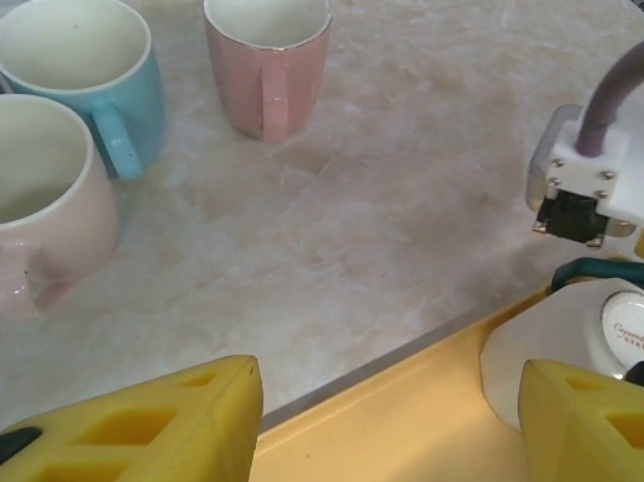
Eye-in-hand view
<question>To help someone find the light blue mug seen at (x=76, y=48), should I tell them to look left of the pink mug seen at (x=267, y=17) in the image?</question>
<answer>yes</answer>
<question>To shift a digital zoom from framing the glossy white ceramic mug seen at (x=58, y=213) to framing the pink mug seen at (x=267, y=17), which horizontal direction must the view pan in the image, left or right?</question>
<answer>right</answer>
